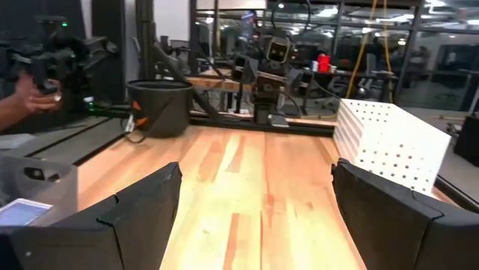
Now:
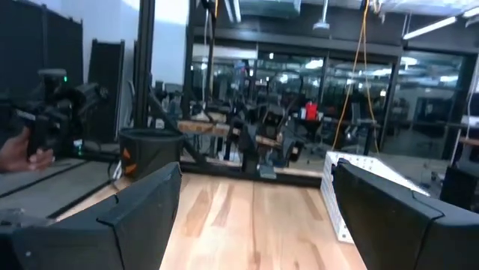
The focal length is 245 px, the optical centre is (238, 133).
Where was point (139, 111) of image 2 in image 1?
[145, 63]
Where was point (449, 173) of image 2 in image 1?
[466, 124]
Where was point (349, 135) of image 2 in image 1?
[362, 88]
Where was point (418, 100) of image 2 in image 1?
[441, 47]
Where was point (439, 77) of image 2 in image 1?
[467, 21]
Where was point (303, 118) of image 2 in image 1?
[315, 70]
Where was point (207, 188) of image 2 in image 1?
[219, 138]
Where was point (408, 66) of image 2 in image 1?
[433, 9]
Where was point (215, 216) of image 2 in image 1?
[228, 163]
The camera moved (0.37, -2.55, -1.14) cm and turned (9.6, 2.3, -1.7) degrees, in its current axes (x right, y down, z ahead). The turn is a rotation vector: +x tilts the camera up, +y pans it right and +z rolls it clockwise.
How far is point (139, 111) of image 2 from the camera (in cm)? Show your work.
Match in image 1: (145, 63)
Lens distortion: small
Without the rotation = (145, 63) rotated by (-9.6, -2.3, 1.7) degrees = (138, 102)
Shift in y = 102 - 111 = -9 px, too small to triangulate
Depth by eye ≈ 74.4 cm
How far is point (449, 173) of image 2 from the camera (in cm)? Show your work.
Match in image 1: (466, 124)
Lens distortion: small
Without the rotation = (466, 124) rotated by (-9.6, -2.3, 1.7) degrees = (450, 171)
Shift in y = 171 - 173 = -2 px, too small to triangulate
Depth by eye ≈ 287.1 cm
